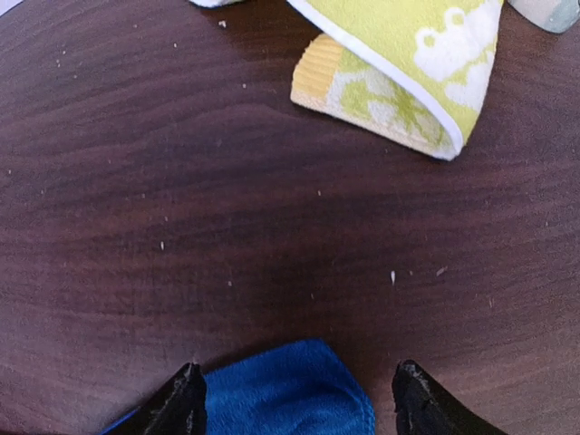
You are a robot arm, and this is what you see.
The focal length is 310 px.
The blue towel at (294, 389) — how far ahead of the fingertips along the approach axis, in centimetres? 1.3 cm.
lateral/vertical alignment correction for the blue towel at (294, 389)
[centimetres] Left: 0.2 cm, then down: 2.5 cm.
